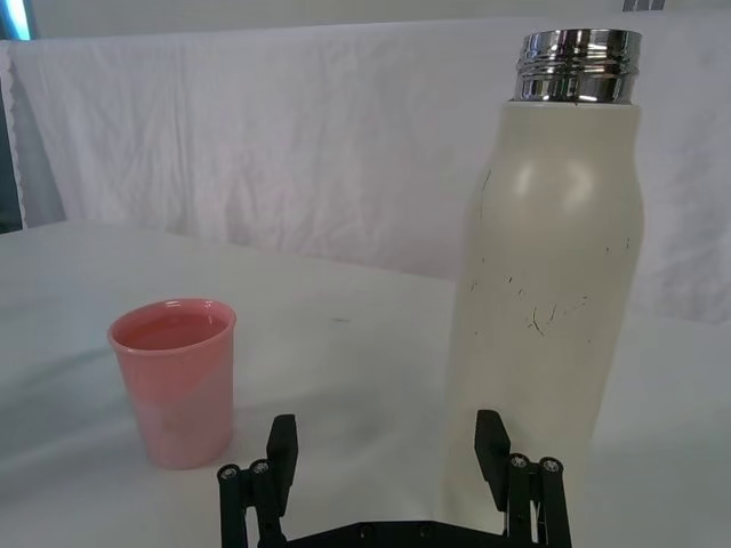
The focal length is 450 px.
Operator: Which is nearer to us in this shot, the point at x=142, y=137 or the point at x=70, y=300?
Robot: point at x=70, y=300
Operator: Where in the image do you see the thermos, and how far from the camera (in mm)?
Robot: x=551, y=280, 152 mm
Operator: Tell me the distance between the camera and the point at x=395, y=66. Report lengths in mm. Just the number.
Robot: 573
